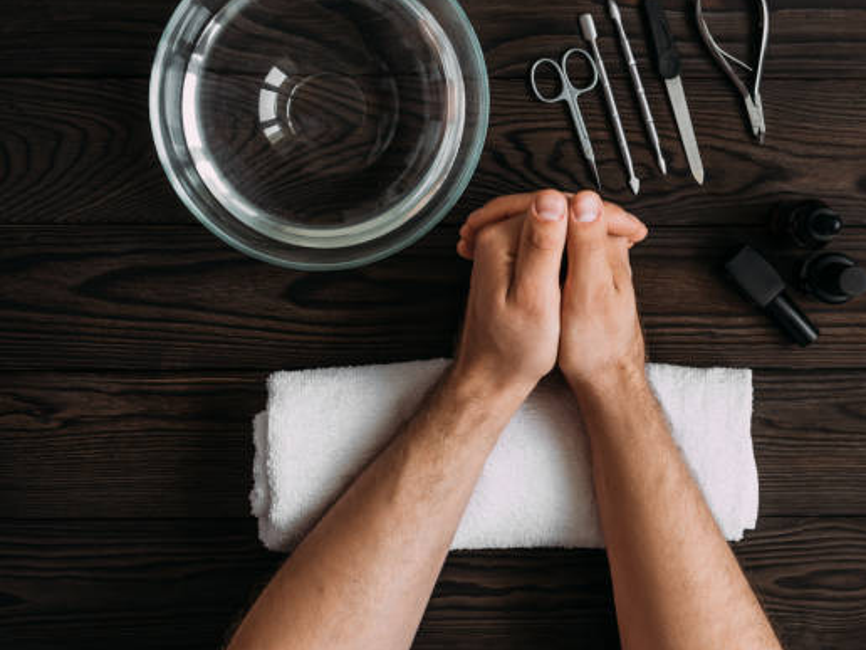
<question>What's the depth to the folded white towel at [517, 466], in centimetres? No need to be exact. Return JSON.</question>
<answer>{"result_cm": 75}</answer>
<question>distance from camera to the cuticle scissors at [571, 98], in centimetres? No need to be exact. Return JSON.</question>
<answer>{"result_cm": 77}</answer>
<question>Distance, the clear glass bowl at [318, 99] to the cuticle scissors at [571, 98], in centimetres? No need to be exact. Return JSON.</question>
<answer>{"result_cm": 17}</answer>
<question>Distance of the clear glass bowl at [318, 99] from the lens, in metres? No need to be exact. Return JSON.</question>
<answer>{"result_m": 0.77}</answer>
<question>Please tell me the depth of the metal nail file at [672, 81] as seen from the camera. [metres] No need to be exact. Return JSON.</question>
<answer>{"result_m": 0.76}</answer>
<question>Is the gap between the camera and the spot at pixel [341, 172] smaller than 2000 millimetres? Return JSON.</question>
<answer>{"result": true}</answer>
